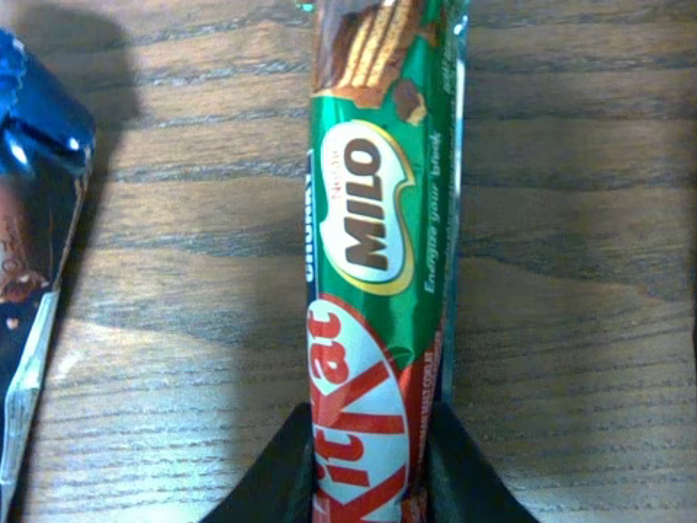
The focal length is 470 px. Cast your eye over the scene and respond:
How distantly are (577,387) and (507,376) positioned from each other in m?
0.014

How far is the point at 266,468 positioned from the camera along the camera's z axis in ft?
0.219

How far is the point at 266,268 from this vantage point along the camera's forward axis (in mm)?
101

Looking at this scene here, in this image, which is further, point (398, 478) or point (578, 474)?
point (578, 474)

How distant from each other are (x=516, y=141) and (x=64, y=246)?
0.309 ft

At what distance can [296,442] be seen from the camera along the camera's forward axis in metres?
0.075

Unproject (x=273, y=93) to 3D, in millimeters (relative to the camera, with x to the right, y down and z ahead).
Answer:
(-16, -36, 101)

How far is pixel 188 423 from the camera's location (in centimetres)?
10.2

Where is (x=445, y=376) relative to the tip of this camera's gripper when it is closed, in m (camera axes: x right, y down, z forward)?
(0.017, -0.010, 0.001)

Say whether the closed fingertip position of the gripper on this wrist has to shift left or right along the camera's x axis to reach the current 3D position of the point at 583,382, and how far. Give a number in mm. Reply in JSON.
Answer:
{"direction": "right", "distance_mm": 45}

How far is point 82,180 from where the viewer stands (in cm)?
9.5

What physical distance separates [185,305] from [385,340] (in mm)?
51

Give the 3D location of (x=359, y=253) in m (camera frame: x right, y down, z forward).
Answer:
(0.002, -0.001, 0.071)

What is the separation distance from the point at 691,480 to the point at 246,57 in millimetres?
128

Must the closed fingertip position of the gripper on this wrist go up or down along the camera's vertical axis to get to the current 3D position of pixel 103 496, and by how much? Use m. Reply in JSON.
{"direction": "down", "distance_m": 0.017}

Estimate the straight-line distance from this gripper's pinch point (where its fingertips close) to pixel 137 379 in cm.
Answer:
5.0

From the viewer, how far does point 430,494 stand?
0.077m

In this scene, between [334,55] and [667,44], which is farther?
[667,44]

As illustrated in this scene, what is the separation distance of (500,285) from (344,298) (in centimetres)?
4.0

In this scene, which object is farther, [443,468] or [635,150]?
[635,150]

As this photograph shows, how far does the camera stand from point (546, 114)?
9.6 centimetres

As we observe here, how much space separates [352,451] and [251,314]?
40 mm

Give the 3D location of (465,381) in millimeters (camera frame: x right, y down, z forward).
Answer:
(24, 25, 97)

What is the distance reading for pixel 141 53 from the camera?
104 millimetres

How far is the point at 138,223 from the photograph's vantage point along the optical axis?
0.104 metres
